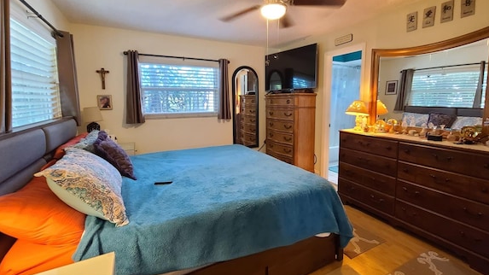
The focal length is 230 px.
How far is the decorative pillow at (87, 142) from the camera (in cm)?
191.1
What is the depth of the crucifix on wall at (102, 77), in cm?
333.7
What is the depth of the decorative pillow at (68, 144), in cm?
193.8
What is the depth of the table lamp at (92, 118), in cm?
314.5
